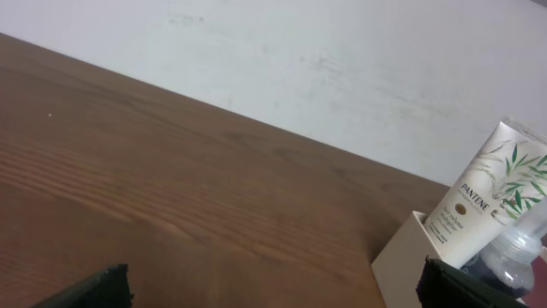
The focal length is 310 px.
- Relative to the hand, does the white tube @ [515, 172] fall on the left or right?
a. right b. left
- a
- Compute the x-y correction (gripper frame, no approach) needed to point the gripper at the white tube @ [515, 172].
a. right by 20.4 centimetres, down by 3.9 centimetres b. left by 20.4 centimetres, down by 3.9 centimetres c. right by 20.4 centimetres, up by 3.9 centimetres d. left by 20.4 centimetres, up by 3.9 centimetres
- a
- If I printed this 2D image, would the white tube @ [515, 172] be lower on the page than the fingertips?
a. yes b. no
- b
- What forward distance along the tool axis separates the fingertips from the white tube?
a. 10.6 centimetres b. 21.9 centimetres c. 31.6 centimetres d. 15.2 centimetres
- d
